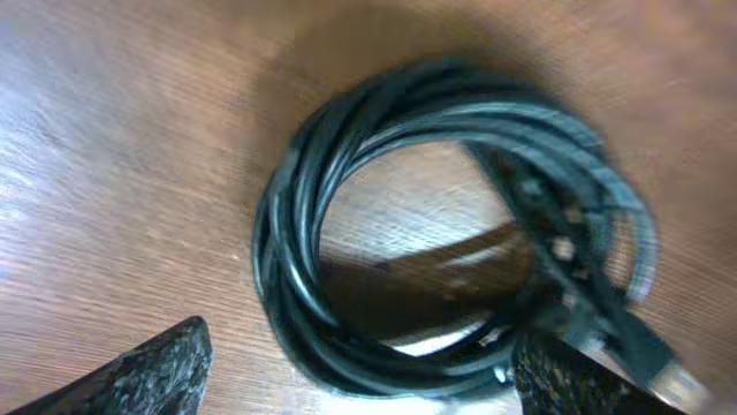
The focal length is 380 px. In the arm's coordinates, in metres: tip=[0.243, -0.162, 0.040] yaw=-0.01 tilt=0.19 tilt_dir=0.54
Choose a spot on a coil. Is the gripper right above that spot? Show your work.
Coil: pixel (282, 231)
Going straight down, the gripper lands at: (344, 250)
Gap right in the image ≈ -0.020 m
Gap up in the image ≈ 0.020 m
Image right, in the arm's axes = (cos(yaw), sin(yaw)) = (cos(-0.01), sin(-0.01)) = (1.000, -0.010)
Image up, in the arm's axes = (-sin(yaw), cos(yaw)) = (0.010, 1.000)
Move = gap right × image right + gap up × image up = -0.020 × (1.000, -0.010) + 0.020 × (0.010, 1.000) = (-0.020, 0.020) m
New position = tip + move = (0.243, -0.162) + (-0.020, 0.020) = (0.223, -0.142) m
Distance to move = √((-0.020)² + 0.020²) = 0.028 m
Lined up (within 0.02 m)? 0.028 ≥ 0.02, so no
